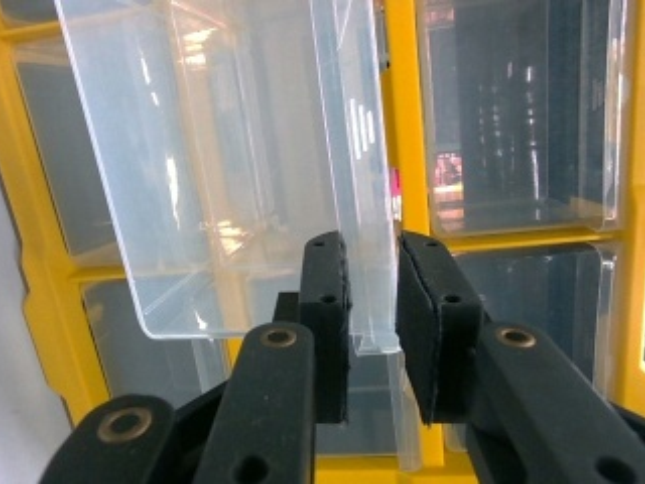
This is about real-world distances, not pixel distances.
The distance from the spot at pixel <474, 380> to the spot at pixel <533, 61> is 16.1 centimeters.
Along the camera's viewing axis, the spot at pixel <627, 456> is 4.8 centimeters out.
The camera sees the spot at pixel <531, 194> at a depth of 19.7 centimeters.
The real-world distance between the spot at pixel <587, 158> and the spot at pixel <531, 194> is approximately 2.7 centimeters.
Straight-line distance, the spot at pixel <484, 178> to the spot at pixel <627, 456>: 16.4 centimeters.
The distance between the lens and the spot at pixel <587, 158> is 18.7 centimeters.
